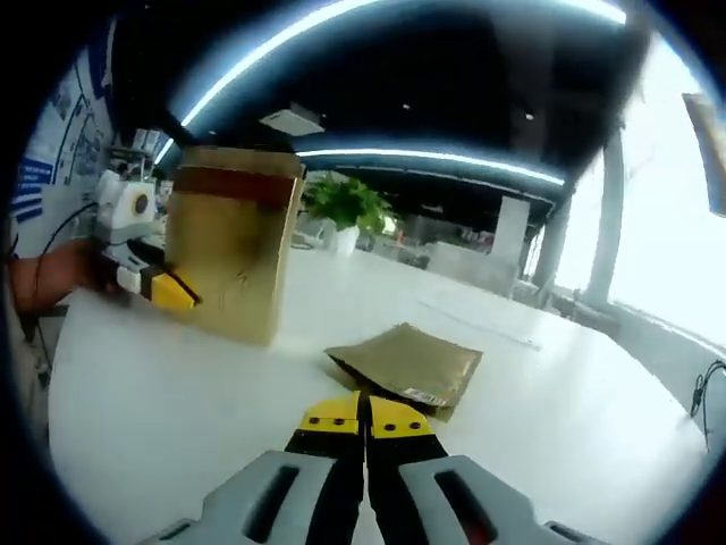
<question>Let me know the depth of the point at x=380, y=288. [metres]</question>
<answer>0.540 metres</answer>
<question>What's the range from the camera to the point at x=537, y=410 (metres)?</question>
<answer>0.173 metres</answer>
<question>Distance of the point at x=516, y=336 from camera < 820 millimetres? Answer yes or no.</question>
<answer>Yes</answer>
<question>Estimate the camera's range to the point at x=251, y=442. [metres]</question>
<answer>0.098 metres</answer>
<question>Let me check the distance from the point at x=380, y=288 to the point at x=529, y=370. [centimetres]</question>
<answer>35.5 centimetres</answer>
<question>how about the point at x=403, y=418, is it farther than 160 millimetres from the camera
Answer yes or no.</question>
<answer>No</answer>
